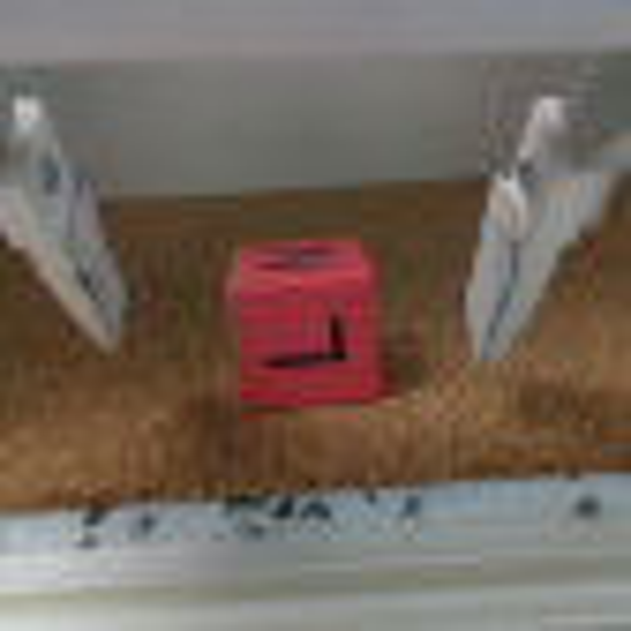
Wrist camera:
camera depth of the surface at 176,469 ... 7.0 inches.
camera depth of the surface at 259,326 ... 7.6 inches.
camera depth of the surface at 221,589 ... 6.4 inches.
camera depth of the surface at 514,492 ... 6.8 inches.
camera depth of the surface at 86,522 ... 6.9 inches.
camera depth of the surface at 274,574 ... 6.5 inches.
